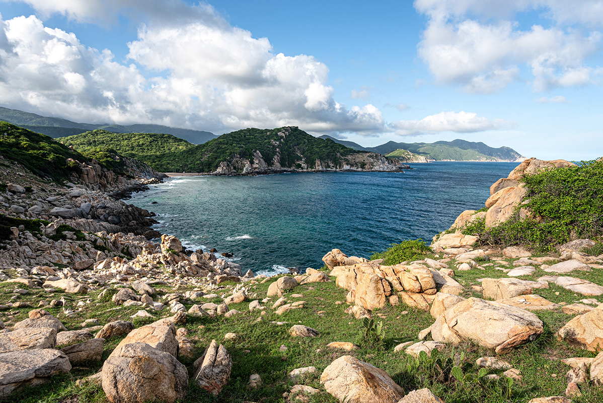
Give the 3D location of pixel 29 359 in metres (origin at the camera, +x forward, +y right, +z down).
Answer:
(5.91, -6.53, 3.80)

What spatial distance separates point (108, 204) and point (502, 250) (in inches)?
2132

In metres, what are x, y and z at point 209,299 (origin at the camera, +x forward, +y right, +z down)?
(14.99, -5.59, 5.99)

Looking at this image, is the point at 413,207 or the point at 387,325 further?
the point at 413,207

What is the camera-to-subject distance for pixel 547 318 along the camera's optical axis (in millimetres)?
7910

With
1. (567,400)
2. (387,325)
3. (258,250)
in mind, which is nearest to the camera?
(567,400)

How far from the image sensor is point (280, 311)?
1229 cm

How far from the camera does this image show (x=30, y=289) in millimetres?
13227

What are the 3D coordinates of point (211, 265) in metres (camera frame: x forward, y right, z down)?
(26.09, -9.57, 6.75)

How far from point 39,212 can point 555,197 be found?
5039cm

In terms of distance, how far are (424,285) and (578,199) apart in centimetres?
1552

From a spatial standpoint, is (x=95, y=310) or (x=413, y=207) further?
(x=413, y=207)

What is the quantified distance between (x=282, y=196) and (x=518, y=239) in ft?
212

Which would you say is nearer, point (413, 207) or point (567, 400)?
point (567, 400)

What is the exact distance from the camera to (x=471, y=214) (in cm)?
2664

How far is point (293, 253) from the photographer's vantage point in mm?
33562

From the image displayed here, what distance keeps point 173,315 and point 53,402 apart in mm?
6153

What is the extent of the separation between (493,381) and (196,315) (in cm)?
1112

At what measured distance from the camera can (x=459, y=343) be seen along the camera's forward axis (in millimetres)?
7484

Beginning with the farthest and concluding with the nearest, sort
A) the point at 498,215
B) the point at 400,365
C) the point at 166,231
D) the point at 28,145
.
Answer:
the point at 28,145 > the point at 166,231 > the point at 498,215 > the point at 400,365

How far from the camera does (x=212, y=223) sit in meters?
48.3

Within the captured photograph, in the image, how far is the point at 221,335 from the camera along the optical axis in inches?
382

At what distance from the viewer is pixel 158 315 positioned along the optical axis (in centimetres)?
1182
